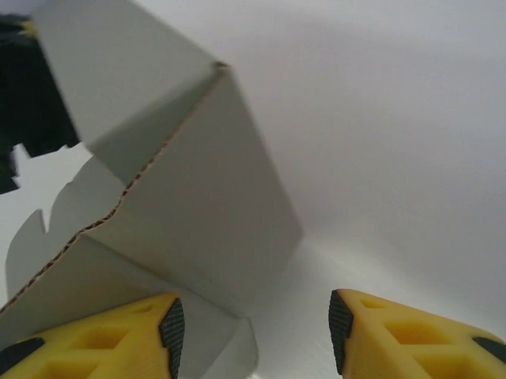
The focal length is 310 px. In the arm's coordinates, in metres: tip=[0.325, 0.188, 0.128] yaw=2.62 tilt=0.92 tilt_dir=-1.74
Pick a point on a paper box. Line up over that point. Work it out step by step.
Paper box: pixel (183, 197)
Where the gripper would land: (332, 310)
Gap right in the image ≈ -0.012 m
Gap up in the image ≈ 0.029 m
Image right, in the arm's axes = (cos(yaw), sin(yaw)) = (cos(2.62), sin(2.62)) = (-0.867, 0.498)
Image up, in the arm's axes = (-sin(yaw), cos(yaw)) = (-0.498, -0.867)
Move = gap right · image right + gap up · image up = -0.012 · (-0.867, 0.498) + 0.029 · (-0.498, -0.867) = (-0.004, -0.031) m
Goal = tip + move = (0.325, 0.188) + (-0.004, -0.031) = (0.321, 0.157) m
Length of the move = √((-0.004)² + (-0.031)²) = 0.031 m
Lined up already (within 0.02 m)? 0.031 ≥ 0.02, so no
